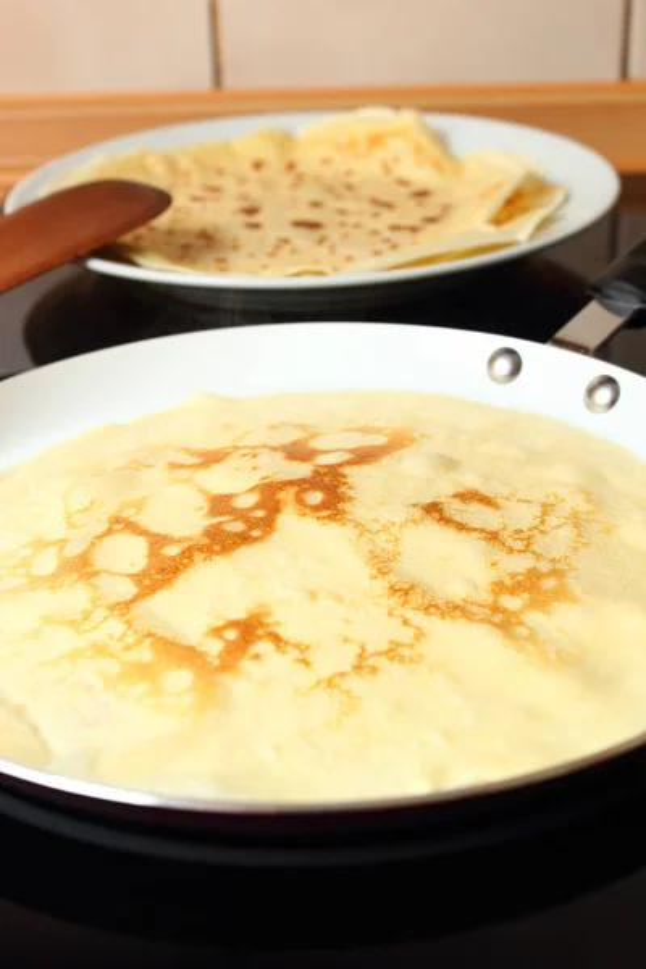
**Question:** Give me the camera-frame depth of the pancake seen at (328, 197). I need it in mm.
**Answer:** roughly 872 mm

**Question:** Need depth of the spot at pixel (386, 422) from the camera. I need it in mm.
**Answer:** roughly 669 mm

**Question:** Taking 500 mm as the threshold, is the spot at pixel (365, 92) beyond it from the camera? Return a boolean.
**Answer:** true

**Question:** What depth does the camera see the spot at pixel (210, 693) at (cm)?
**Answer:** roughly 54.5 cm

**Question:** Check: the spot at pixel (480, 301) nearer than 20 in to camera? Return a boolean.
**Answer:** false

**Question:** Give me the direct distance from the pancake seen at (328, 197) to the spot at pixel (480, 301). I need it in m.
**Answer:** roughly 0.122 m

